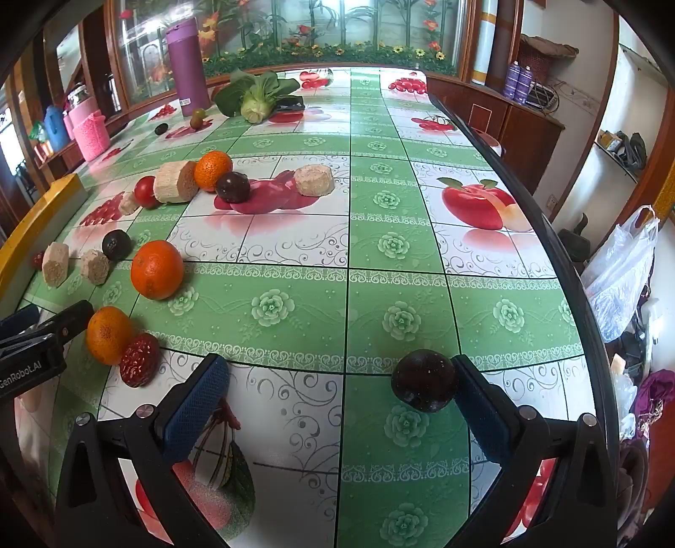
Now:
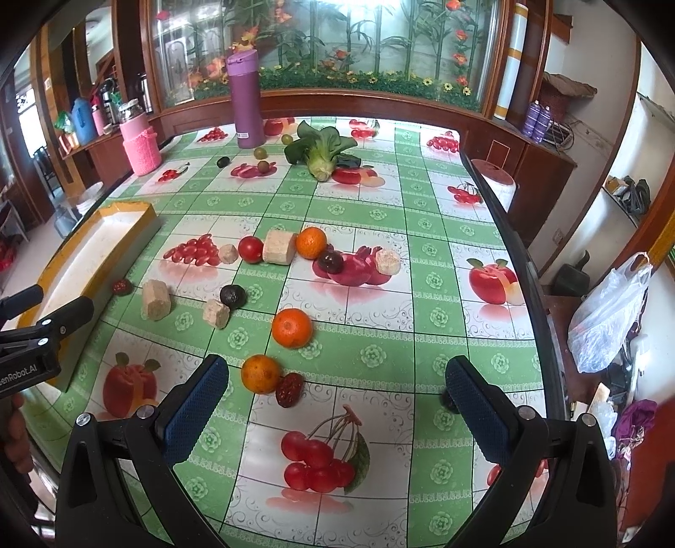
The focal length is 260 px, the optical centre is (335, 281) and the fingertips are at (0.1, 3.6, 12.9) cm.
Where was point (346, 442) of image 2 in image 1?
[213, 457]
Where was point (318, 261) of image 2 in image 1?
[217, 188]
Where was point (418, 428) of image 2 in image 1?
[351, 443]
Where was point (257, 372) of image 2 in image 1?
[94, 329]
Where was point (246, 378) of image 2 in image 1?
[87, 339]
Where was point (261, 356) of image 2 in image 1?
[107, 308]
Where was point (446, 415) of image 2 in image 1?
[412, 416]
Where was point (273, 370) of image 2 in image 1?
[115, 327]
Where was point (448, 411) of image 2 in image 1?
[414, 408]
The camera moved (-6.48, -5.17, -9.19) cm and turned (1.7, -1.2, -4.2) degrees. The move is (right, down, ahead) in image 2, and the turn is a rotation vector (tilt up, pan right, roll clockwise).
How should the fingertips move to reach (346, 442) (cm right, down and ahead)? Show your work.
Same point in image 1: (213, 457)
Lens distortion: too large to triangulate
Estimated depth ≈ 17.5 cm
Right of the camera ≈ 0.8 cm
Down from the camera ≈ 12.7 cm
Offset = (right, down, depth) - fingertips = (0.8, 12.7, 17.5) - (0.1, 3.6, 12.9) = (0.7, 9.1, 4.6) cm
If I closed now, would that point be between the fingertips? no
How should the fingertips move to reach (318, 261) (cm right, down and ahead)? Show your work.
Same point in image 1: (217, 188)
Lens distortion: too large to triangulate
Estimated depth ≈ 27.4 cm
Right of the camera = (x - centre x) · depth / focal length = (318 - 335) · 27.4 / 260 = -1.8 cm
Down from the camera = (y - centre y) · depth / focal length = (261 - 281) · 27.4 / 260 = -2.1 cm
Offset = (right, down, depth) - fingertips = (-1.8, -2.1, 27.4) - (0.1, 3.6, 12.9) = (-1.9, -5.7, 14.5) cm
If I closed now, would that point be between the fingertips? no
